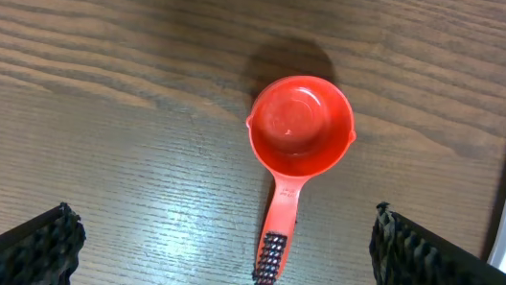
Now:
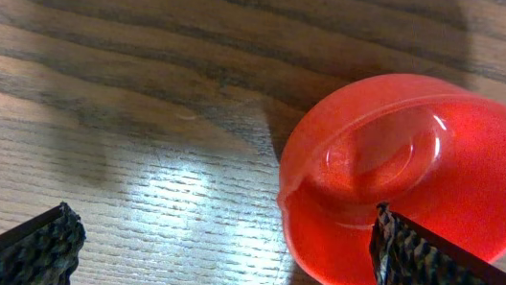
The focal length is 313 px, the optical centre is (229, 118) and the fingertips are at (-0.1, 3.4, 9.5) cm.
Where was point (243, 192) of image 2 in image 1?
[234, 143]
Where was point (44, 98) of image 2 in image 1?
[141, 94]
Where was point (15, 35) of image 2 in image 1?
[134, 66]
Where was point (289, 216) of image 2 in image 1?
[251, 131]
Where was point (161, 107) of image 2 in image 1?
[196, 99]
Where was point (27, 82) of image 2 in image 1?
[135, 86]
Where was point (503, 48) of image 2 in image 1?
[348, 71]
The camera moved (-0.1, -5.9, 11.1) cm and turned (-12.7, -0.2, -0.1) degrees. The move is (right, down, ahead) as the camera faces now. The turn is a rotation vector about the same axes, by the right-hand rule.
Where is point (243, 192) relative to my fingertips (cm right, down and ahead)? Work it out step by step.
Same point in image 1: (234, 143)
Lens distortion: small
Corrected for the turn = (234, 143) rotated by (12.7, 0.2, 0.1) degrees = (235, 73)
Disparity in y = 73 - 192 = -119 px
Pixels from centre = 73 - 118 = -45 px
Depth = (focal length × move down - pixels from centre × move ahead) / disparity = (313 × (-5.9) - (-45) × 11.1) / (-119) = (-1846.7 - (-499.5)) / (-119) = -1347.2 / (-119) = 11.3 cm
Right of the camera = (x - centre x) × depth / focal length = (243 - 229) × 11.3 / 313 = 0.5 cm
Down from the camera = (y - centre y) × depth / focal length = (192 - 118) × 11.3 / 313 = 2.7 cm
From the fingertips = (right, down, depth) - fingertips = (0.5, 2.7, 11.3) - (-0.1, 3.4, 9.5) = (0.6, -0.7, 1.8) cm
Between the fingers? no
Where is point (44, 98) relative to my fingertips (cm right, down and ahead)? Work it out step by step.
Same point in image 1: (141, 94)
Lens distortion: small
Corrected for the turn = (141, 94) rotated by (12.7, 0.2, 0.1) degrees = (139, 22)
Disparity in x = 139 - 44 = 95 px
Pixels from centre = 139 - 229 = -90 px
Depth = (focal length × move right - pixels from centre × move ahead) / disparity = (313 × (-0.1) - (-90) × 11.1) / 95 = (-31.3 - (-999)) / 95 = 967.7 / 95 = 10.2 cm
Right of the camera = (x - centre x) × depth / focal length = (44 - 229) × 10.2 / 313 = -6.0 cm
Down from the camera = (y - centre y) × depth / focal length = (98 - 118) × 10.2 / 313 = -0.7 cm
From the fingertips = (right, down, depth) - fingertips = (-6.0, -0.7, 10.2) - (-0.1, 3.4, 9.5) = (-5.9, -4.1, 0.7) cm
Between the fingers? no
